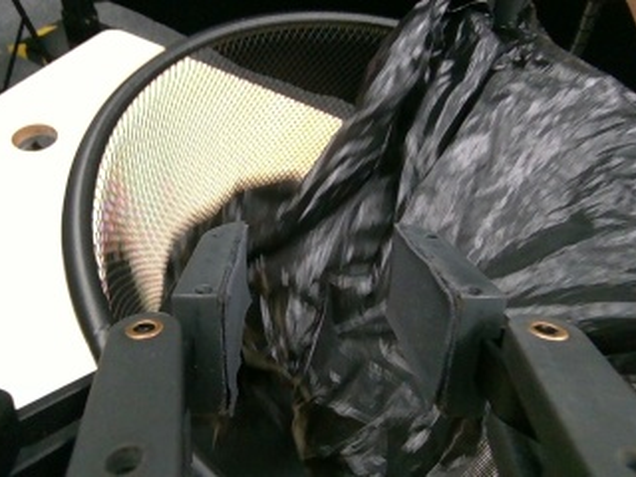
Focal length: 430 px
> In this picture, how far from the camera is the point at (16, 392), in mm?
It's roughly 320 mm from the lens.
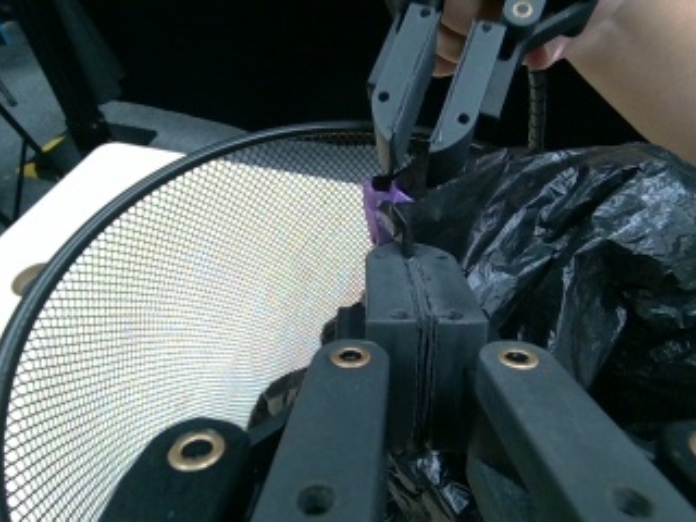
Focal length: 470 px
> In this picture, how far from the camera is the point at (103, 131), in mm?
It's roughly 1704 mm from the lens.
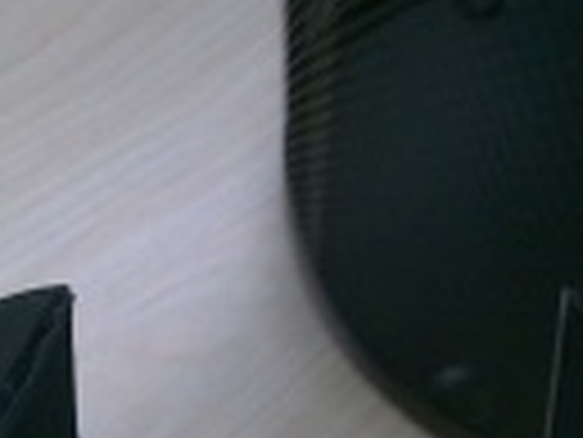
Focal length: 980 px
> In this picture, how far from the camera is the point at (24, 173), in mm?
It's roughly 291 mm from the lens.
